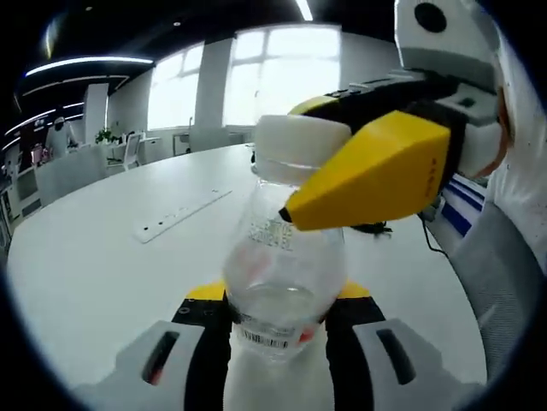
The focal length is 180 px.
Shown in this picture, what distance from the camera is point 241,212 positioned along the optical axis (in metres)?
0.376

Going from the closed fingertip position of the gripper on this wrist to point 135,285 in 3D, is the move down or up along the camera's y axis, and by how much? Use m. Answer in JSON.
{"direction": "down", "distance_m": 0.055}

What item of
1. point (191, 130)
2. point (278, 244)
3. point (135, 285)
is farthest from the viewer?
point (191, 130)

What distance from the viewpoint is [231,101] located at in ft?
8.221

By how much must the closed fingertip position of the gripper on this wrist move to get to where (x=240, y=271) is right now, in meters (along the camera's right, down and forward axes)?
(-0.013, -0.022, -0.053)

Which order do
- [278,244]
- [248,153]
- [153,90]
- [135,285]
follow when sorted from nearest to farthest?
[278,244] → [135,285] → [248,153] → [153,90]

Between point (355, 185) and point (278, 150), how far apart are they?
23 mm

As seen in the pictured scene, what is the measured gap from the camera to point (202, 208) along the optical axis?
37.6 cm

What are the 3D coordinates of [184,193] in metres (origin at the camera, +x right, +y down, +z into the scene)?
(-0.257, -0.029, 0.444)

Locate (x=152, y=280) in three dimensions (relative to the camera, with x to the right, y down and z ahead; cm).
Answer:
(-16.4, 10.0, 17.7)

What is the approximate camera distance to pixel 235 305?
7.4 cm

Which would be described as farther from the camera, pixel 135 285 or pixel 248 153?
pixel 248 153

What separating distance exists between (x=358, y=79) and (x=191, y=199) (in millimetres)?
2497

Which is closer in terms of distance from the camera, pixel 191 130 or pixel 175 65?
pixel 191 130

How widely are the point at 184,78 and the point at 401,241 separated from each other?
4042 mm

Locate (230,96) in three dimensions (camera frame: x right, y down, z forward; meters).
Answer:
(-0.779, -1.734, 2.475)

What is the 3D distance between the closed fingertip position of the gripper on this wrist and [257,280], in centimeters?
6.1

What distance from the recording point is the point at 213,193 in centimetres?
45.7

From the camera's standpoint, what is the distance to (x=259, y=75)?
7.315 ft

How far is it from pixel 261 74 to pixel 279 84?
0.353 m

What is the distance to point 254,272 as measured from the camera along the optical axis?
6.8 cm

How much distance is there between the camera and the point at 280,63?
6.792 ft

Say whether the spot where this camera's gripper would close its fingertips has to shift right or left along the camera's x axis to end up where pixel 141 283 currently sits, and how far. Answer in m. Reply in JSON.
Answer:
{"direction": "left", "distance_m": 0.174}

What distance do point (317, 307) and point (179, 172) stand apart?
69.9cm

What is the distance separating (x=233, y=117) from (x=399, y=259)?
2.917 m

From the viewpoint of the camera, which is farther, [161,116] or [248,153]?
[161,116]

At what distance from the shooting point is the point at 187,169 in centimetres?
66.7
